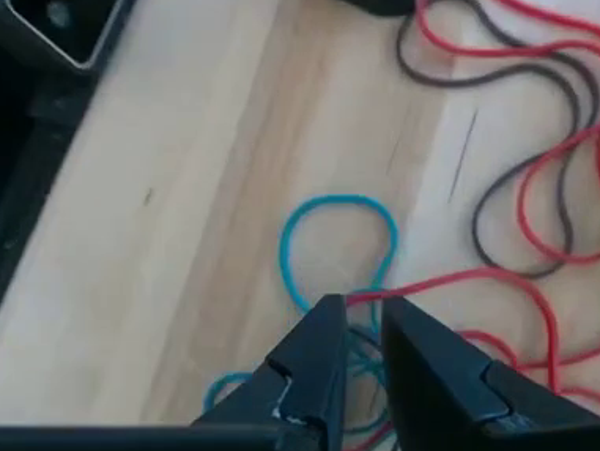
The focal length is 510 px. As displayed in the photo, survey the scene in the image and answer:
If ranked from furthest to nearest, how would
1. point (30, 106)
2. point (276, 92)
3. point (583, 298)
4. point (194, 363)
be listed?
1. point (30, 106)
2. point (276, 92)
3. point (194, 363)
4. point (583, 298)

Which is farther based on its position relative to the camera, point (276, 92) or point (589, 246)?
point (276, 92)

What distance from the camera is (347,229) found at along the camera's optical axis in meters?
0.178

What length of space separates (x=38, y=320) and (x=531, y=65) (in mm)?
202

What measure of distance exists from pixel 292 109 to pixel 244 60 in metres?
0.031

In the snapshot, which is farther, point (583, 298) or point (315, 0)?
point (315, 0)

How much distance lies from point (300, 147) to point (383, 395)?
0.092 meters

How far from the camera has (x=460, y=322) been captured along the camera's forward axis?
0.161 meters

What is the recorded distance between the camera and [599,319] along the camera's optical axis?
0.152m

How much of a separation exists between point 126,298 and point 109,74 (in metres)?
0.096

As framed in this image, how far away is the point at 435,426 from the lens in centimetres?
7.3

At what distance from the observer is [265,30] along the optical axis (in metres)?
0.208

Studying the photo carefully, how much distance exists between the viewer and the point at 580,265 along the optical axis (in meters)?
0.158

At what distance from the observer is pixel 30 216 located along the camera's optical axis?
0.680 feet

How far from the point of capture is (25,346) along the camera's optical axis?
192 millimetres

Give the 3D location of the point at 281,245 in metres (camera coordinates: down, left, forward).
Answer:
(0.007, 0.006, 0.180)

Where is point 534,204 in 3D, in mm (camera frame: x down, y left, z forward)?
(-7, -78, 166)

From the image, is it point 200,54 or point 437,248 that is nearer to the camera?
point 437,248

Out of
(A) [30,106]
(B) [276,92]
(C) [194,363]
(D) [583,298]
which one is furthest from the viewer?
(A) [30,106]

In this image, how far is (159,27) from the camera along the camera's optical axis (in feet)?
0.723

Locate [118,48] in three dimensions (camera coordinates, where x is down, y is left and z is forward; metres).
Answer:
(-0.075, 0.076, 0.222)

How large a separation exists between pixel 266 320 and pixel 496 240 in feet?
0.266

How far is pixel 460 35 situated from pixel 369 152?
0.186 feet
